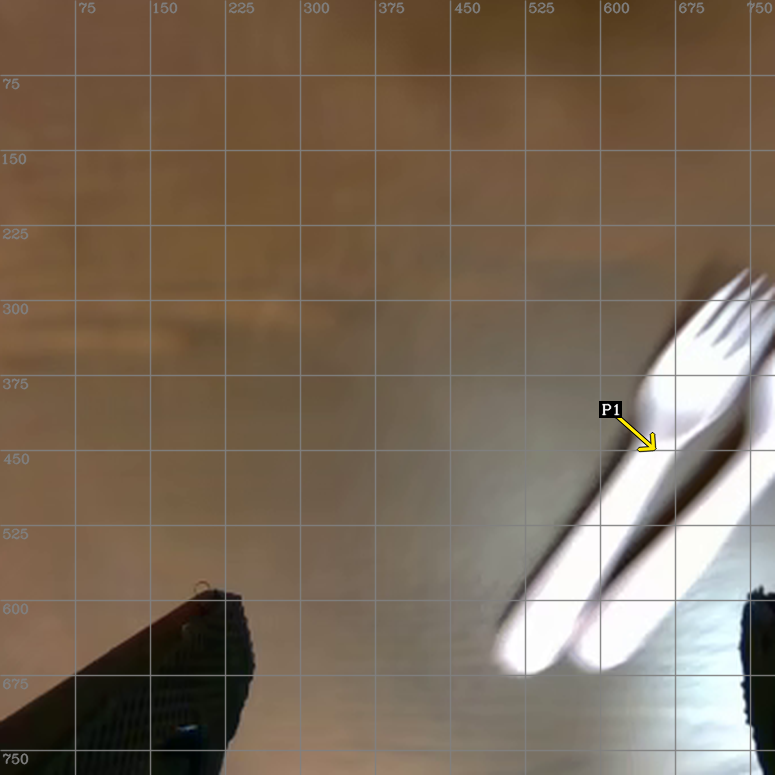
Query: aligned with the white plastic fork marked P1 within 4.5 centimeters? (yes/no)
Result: No.
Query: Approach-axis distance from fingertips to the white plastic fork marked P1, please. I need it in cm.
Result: 14.1
